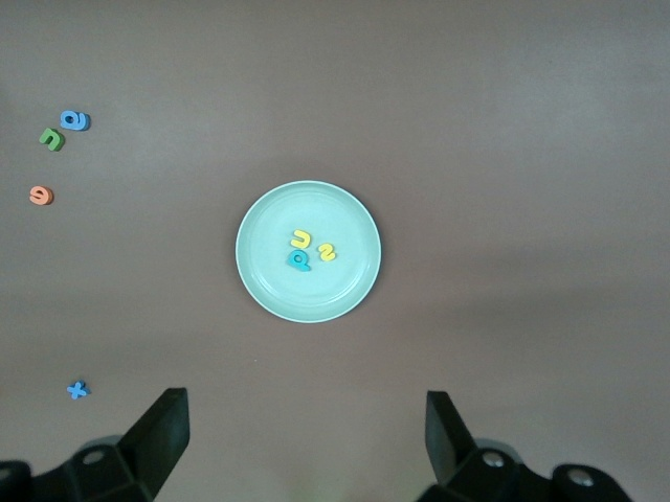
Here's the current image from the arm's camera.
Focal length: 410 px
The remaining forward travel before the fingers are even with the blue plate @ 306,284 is 42 centimeters.
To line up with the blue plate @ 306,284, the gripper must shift left.
